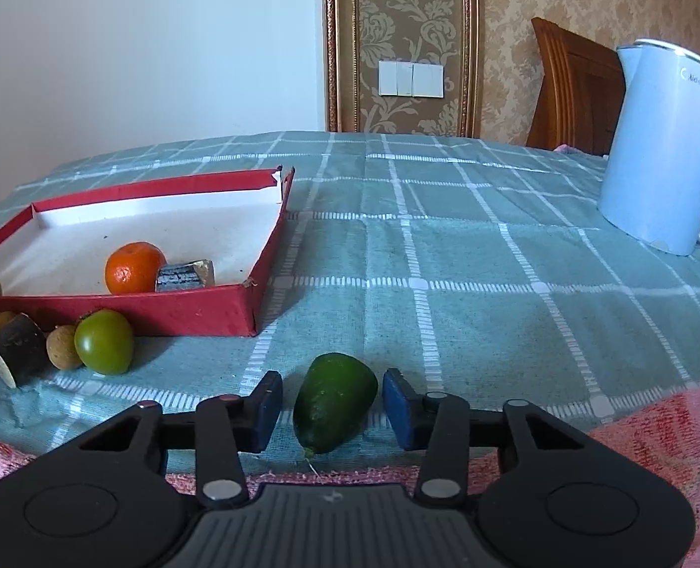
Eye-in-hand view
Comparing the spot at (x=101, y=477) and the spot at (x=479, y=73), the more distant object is the spot at (x=479, y=73).
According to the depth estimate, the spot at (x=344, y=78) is 765 mm from the camera.
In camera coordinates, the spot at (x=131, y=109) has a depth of 747 mm.
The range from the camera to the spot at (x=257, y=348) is 189 mm.
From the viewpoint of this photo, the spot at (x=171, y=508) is 46 mm away.
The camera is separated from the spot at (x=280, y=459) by 134 mm.
